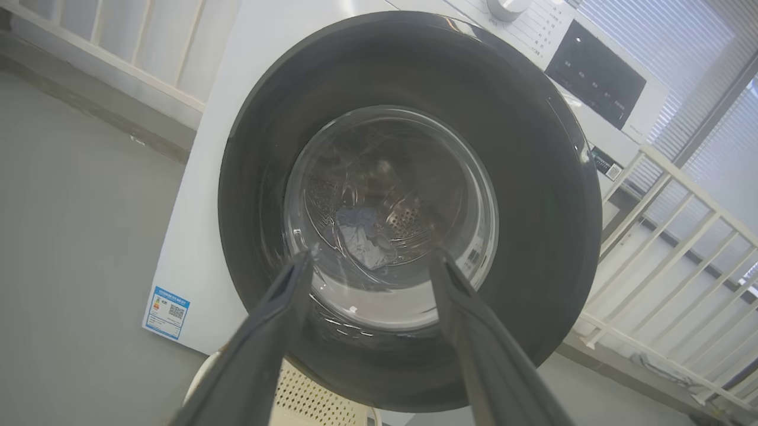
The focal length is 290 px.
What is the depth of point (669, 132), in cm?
108.7
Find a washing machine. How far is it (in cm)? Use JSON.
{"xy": [320, 149], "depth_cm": 42.3}
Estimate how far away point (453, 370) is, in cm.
33.9
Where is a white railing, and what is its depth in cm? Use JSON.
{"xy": [696, 365], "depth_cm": 135.0}
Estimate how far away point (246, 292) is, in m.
0.420
